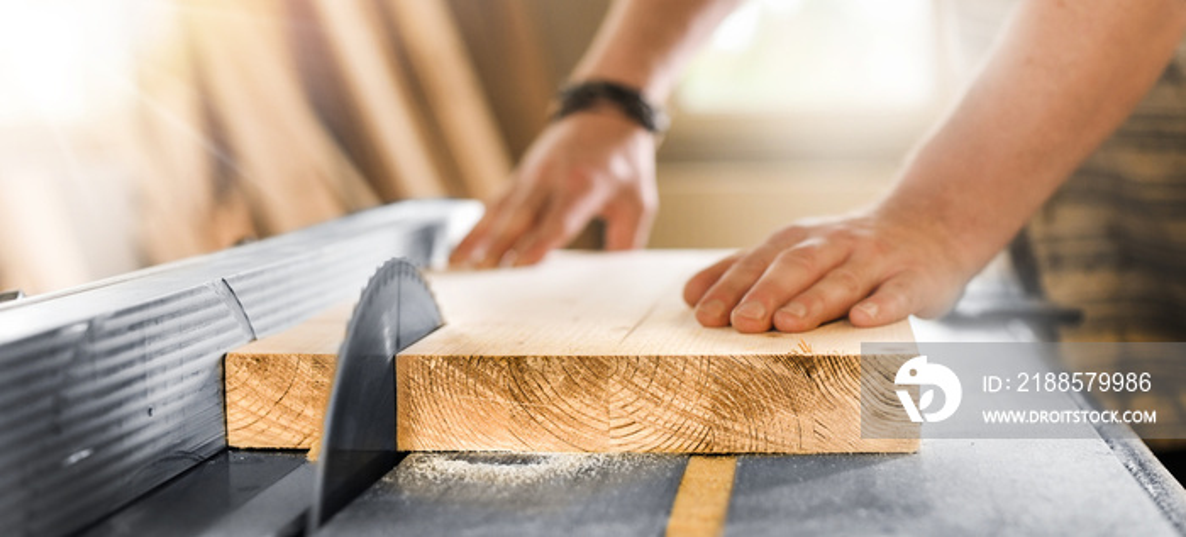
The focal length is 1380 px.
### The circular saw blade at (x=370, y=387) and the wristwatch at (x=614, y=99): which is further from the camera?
The wristwatch

